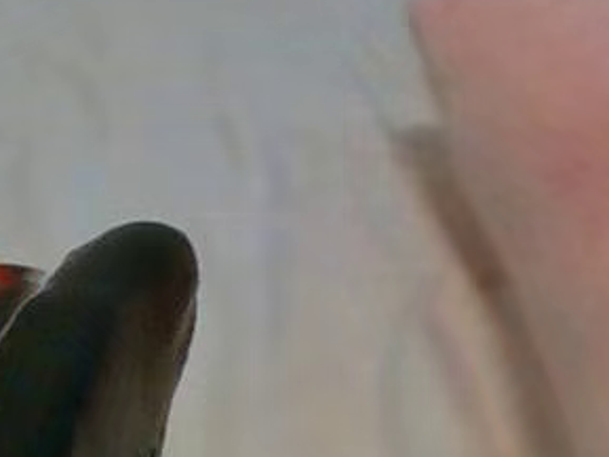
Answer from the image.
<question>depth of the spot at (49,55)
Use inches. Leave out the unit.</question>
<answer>25.2</answer>
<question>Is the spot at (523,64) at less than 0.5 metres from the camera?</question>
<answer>yes</answer>
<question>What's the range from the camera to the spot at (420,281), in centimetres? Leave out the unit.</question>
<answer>39.9</answer>
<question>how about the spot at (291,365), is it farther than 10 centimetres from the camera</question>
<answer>yes</answer>
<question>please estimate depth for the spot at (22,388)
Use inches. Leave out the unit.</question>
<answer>2.6</answer>
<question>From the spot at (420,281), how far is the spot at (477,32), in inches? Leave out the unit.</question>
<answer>5.1</answer>
